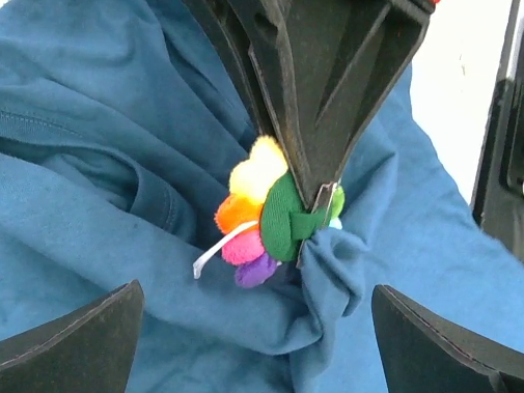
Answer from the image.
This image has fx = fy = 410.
[request] how much further forward from the jaw tips to the brooch at (270, 212)
(in millimeters) Number only.
[reply] 31
[request] What's the forward offset of the garment at (76, 135) from the fingertips along the tool axis? (in millimeters) Number only.
[reply] 96
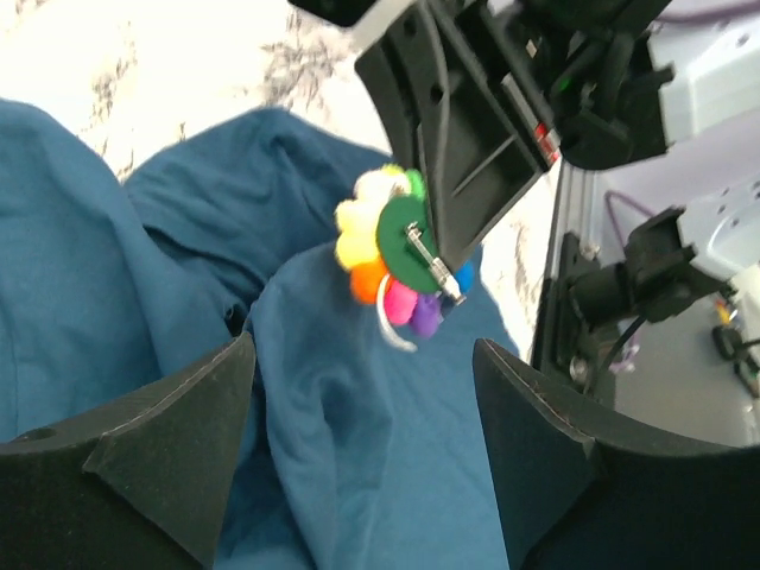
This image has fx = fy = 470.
[request] how much further forward from the jaw tips to the brooch at (398, 249)
(in millimeters) Number only.
[reply] 49
[request] What's the forward offset of the garment at (356, 453) from the fingertips along the tool axis? (in millimeters) Number only.
[reply] 18
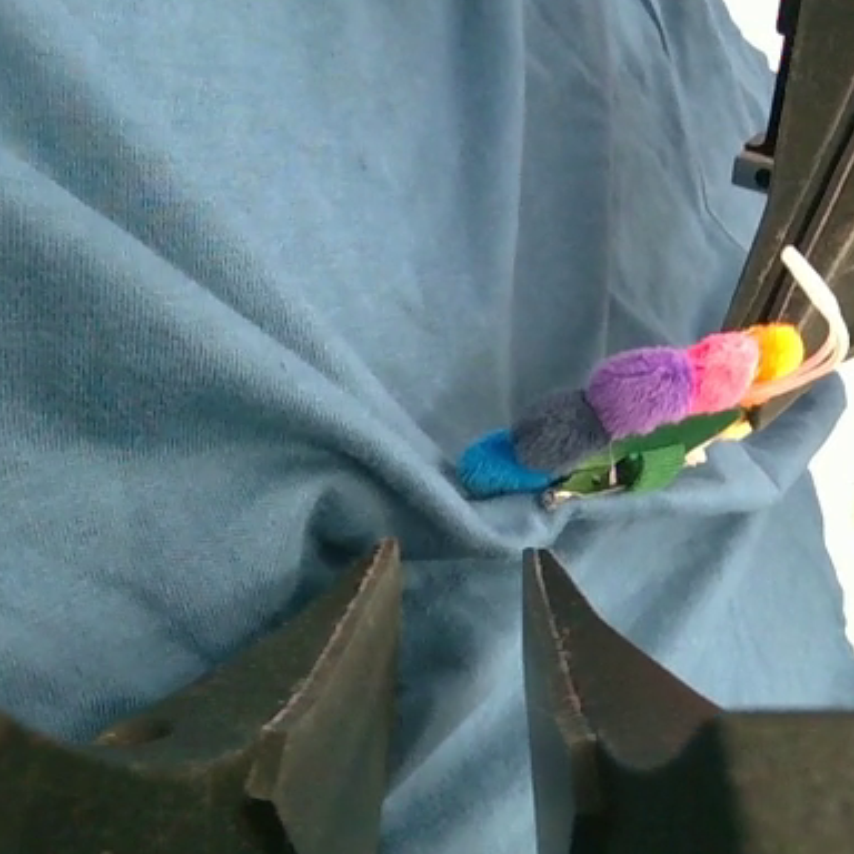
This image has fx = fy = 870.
[request] how much further forward from the jaw tips to the shirt at (112, 247)
(in millimeters) Number only.
[reply] 23
[request] What's the forward offset of the brooch at (646, 403) from the fingertips along the tool axis? (in millimeters) Number only.
[reply] 21
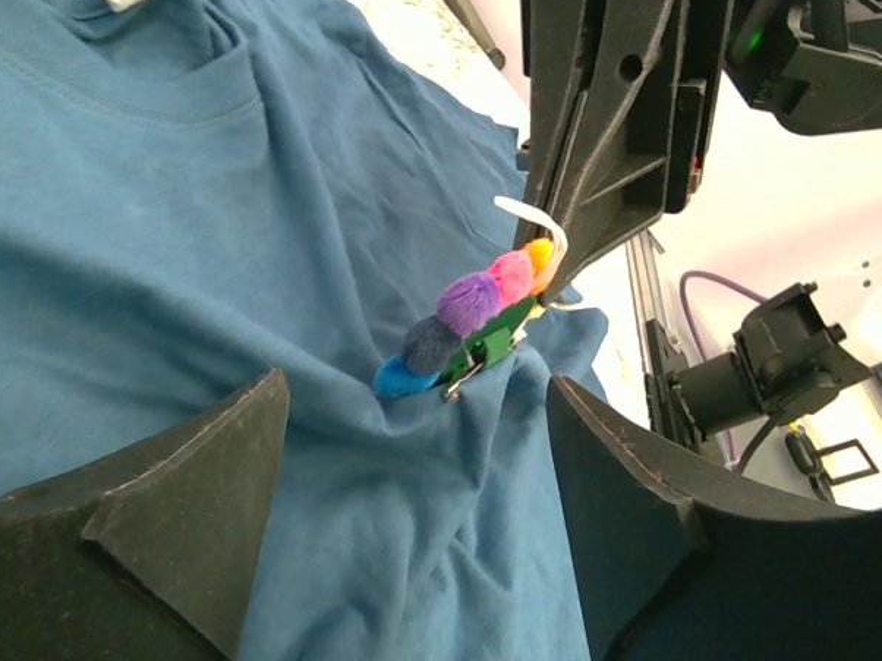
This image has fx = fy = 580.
[request] how much further forward from the jaw tips to the brooch at (472, 317)
(in millimeters) Number only.
[reply] 18
